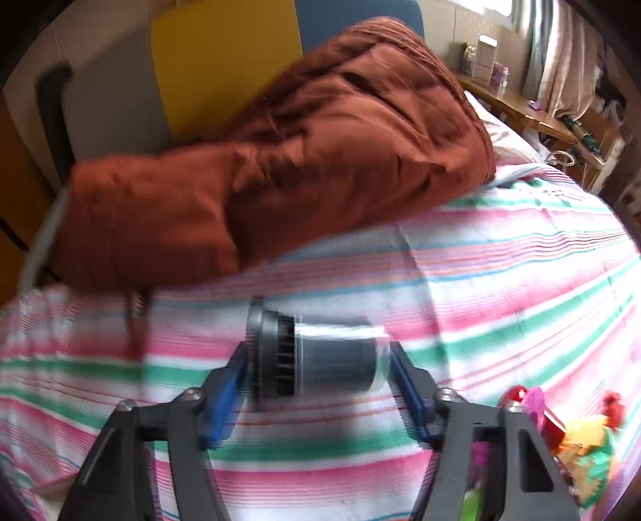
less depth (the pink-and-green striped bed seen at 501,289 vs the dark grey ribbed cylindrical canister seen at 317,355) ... The dark grey ribbed cylindrical canister
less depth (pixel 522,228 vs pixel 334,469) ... Pixel 334,469
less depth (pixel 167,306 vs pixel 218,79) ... Pixel 167,306
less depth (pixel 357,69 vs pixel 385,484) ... Pixel 385,484
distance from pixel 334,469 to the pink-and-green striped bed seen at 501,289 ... 0.18 meters
